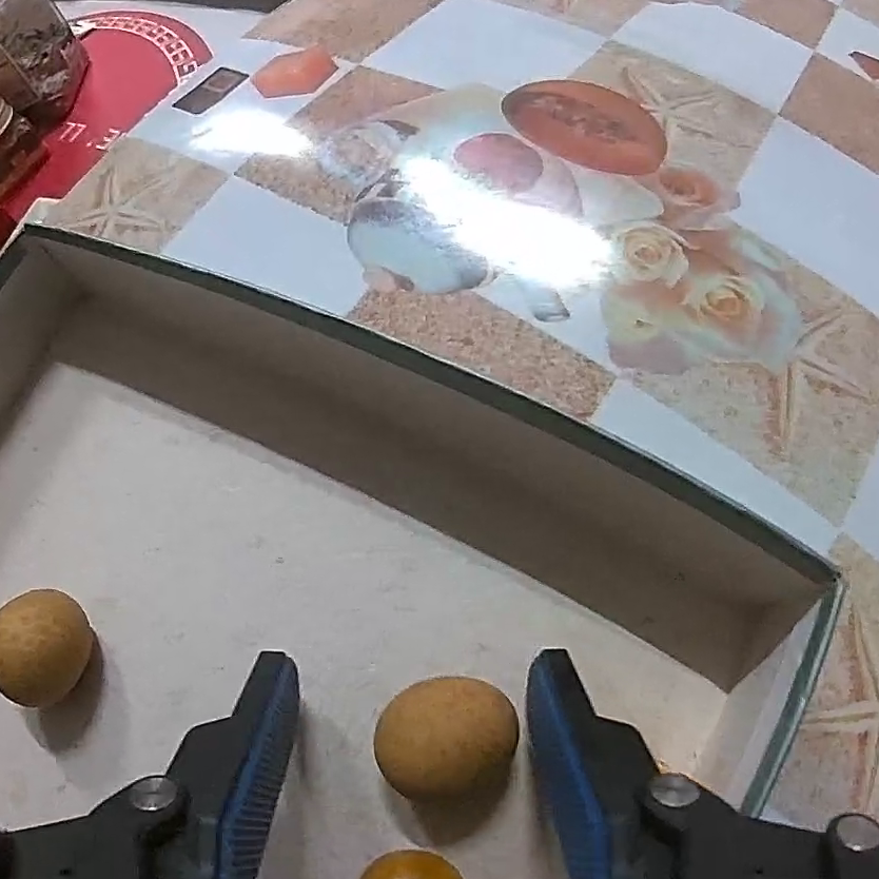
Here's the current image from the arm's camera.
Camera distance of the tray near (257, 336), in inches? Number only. 5.5
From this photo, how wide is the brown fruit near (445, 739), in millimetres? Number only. 26
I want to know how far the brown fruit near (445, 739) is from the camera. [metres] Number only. 0.105
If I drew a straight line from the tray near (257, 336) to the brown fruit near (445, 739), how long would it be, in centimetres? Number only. 9.3
